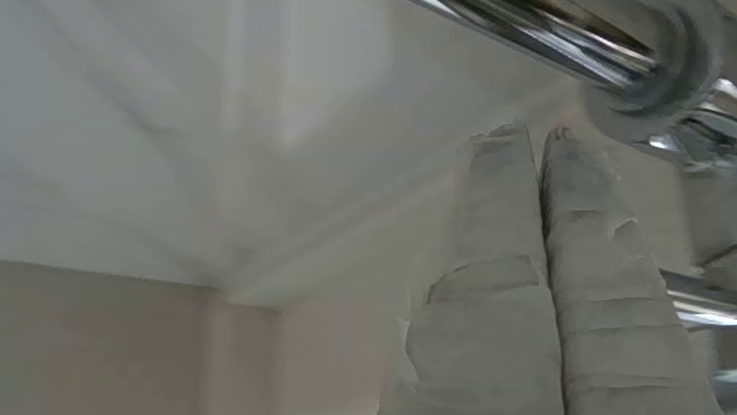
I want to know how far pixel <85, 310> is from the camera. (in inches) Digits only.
19.5

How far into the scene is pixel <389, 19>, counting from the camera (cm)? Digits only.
26.9

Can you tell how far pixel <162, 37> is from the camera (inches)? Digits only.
11.0

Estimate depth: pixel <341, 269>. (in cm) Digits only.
47.5

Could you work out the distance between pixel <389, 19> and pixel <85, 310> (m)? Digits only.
0.326

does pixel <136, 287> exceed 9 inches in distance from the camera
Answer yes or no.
Yes

